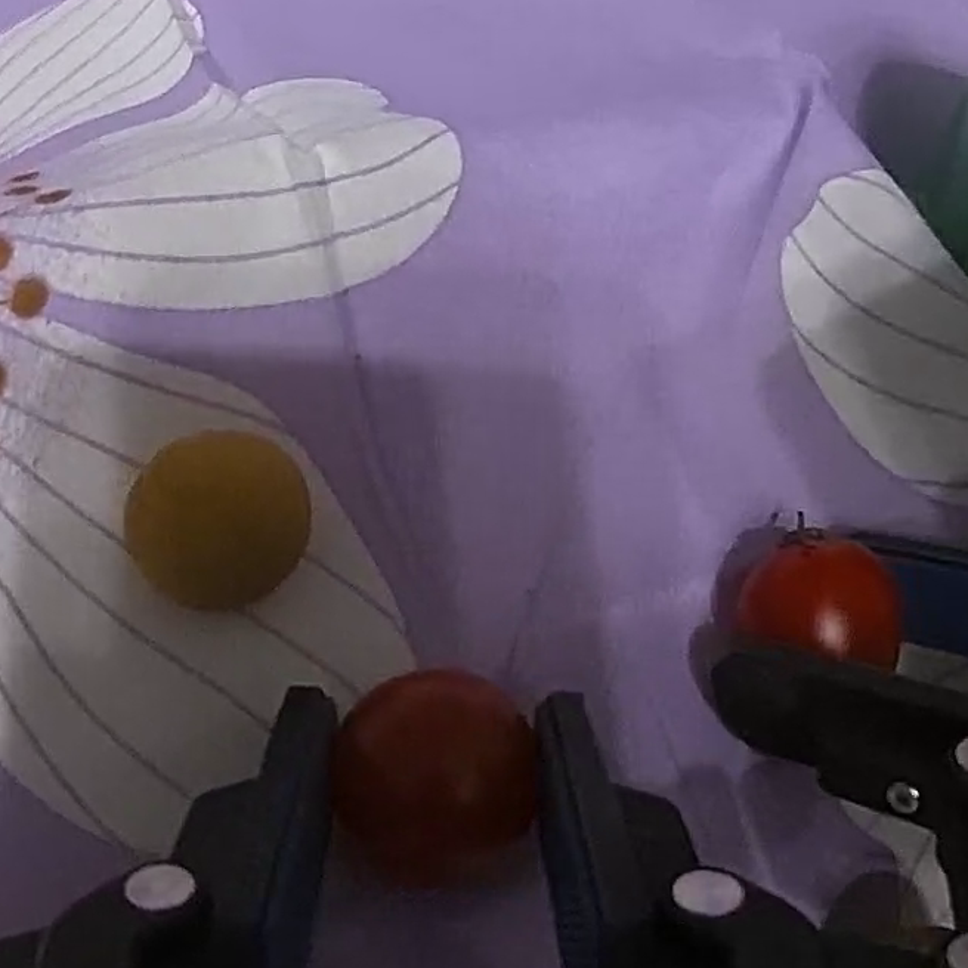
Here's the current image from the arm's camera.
For a loop over y counting up from 0 in top-left-origin pixel coordinates, which is reached first, the tan round fruit at (217, 516) or the dark red tomato at (439, 763)?
Options: the dark red tomato | the tan round fruit
Answer:
the tan round fruit
From the camera's view, a person staring at the tan round fruit at (217, 516) hears 'look at the dark red tomato at (439, 763)'. Which way do they turn, left or right?
Options: right | left
Answer:
right
To wedge a folded napkin into the gap between the dark red tomato at (439, 763) and the tan round fruit at (217, 516), which side of the tan round fruit at (217, 516) should it go against, from the camera's view: left or right?
Options: right | left
Answer:
right
For someone facing the lens head-on, which arm, left or right, could reach the small red tomato at (825, 596) without crossing their body?
Options: left | right
Answer:
left
